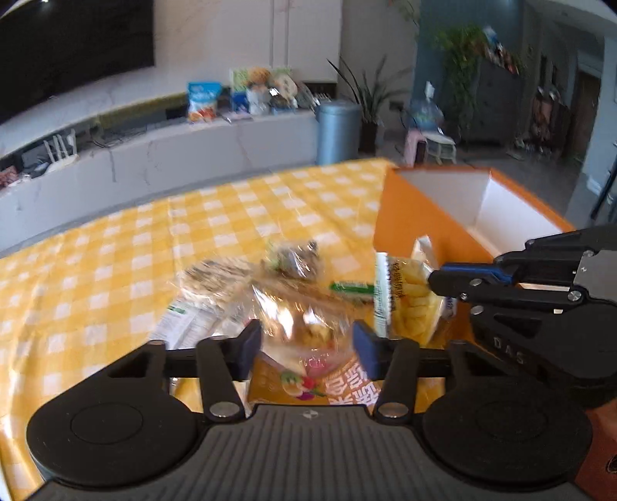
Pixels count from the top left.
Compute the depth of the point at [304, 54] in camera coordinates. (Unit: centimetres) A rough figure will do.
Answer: About 150 cm from the camera.
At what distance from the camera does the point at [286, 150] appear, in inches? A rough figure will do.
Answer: 63 in, roughly.
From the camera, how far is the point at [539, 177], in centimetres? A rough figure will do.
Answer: Around 212 cm.
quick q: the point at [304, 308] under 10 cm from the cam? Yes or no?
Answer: No.
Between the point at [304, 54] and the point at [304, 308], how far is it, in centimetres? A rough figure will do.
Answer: Just about 184 cm.
